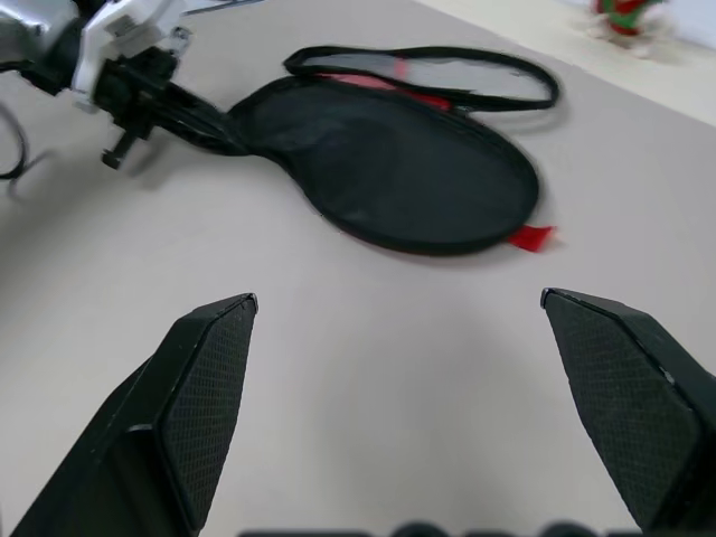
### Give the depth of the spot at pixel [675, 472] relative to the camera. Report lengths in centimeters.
6.2cm

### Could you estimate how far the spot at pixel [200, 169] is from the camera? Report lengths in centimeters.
33.4cm

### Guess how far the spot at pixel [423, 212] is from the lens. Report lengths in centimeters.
30.0cm

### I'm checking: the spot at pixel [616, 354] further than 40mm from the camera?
Yes

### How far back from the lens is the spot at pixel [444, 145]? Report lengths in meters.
0.353m

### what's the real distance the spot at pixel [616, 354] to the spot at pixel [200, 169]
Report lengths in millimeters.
318mm

